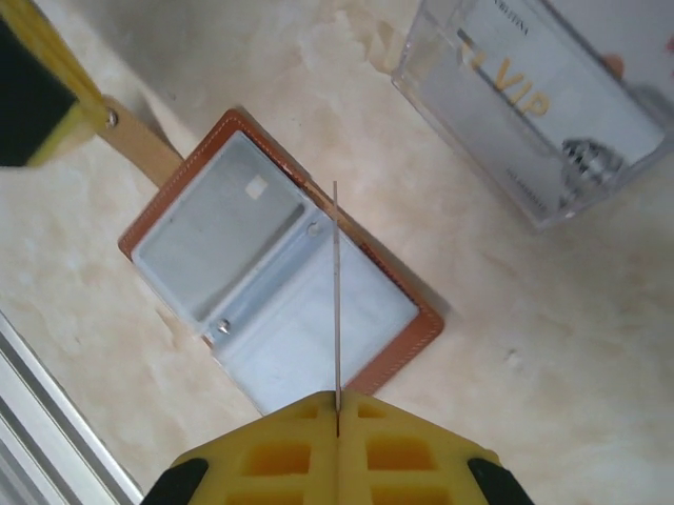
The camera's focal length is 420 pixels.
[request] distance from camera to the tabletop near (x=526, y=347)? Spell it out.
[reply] eight inches
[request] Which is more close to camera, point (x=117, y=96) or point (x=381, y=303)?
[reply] point (x=381, y=303)
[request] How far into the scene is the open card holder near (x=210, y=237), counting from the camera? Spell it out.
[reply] nine inches
